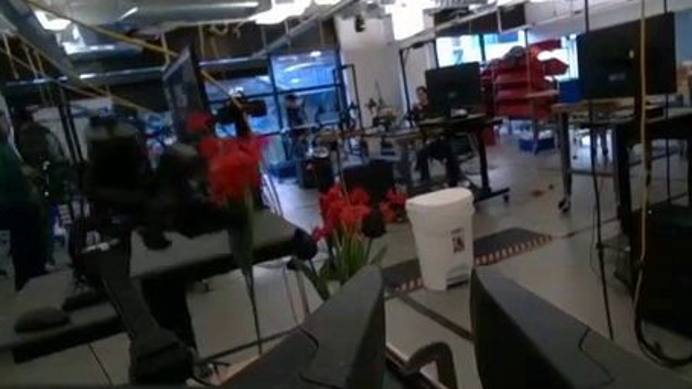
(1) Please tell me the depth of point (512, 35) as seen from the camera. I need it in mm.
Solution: 5693
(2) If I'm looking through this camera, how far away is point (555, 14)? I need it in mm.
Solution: 5478
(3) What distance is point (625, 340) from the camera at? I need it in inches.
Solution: 89.9
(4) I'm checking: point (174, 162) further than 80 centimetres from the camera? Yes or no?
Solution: no
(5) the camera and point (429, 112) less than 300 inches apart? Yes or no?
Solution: yes
